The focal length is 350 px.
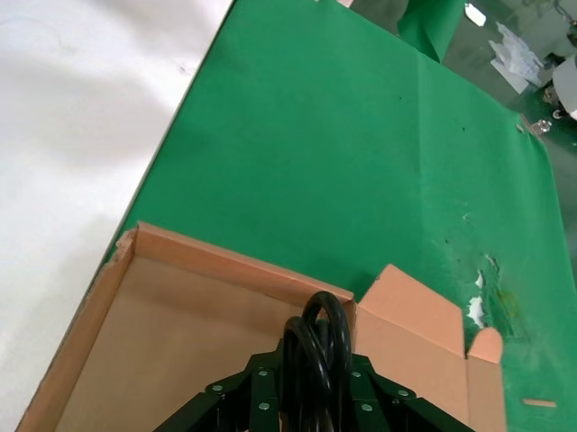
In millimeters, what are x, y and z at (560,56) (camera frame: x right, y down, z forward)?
(2246, -1353, 2908)

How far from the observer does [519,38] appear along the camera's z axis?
269.4 centimetres

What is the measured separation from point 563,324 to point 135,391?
0.52m

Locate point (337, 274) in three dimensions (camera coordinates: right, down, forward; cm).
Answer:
(4.7, 5.5, 35.1)

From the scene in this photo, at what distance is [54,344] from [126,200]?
117mm

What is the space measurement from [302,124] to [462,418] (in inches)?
13.76

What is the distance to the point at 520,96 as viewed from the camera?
89.55 inches

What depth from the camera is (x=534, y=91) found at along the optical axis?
2.40 meters

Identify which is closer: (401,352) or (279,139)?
(401,352)

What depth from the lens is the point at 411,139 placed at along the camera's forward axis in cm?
48.7

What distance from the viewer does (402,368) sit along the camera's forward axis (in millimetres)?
298

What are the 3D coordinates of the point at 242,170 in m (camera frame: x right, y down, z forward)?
(-0.048, -0.048, 0.353)

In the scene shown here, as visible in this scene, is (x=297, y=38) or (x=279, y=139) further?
(x=297, y=38)

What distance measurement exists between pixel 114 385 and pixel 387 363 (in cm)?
20.5

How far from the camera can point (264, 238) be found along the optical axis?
33.4 centimetres

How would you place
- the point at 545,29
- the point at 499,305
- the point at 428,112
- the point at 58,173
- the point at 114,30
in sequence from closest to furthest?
the point at 58,173
the point at 114,30
the point at 499,305
the point at 428,112
the point at 545,29

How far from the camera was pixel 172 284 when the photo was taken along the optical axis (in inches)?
11.07

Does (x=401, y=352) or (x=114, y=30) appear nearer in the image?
(x=401, y=352)

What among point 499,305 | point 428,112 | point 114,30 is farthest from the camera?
point 428,112

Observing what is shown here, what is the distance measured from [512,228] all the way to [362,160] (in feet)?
0.84

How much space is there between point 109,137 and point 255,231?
6.00 inches

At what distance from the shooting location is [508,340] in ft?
1.35

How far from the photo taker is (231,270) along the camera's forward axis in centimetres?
27.8
